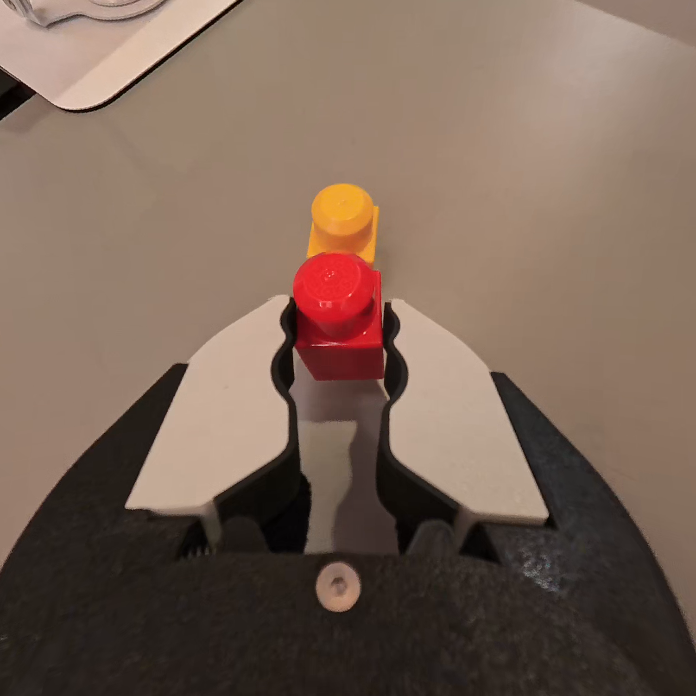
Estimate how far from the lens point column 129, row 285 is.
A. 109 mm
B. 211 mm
B
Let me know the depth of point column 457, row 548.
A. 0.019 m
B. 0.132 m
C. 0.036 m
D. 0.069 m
D
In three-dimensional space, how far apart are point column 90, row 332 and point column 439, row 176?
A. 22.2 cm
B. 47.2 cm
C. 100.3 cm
A
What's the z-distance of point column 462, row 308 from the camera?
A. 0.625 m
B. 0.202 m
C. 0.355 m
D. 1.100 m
B
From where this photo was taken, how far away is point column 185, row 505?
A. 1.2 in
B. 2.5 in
B
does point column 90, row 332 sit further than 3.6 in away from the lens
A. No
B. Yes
B
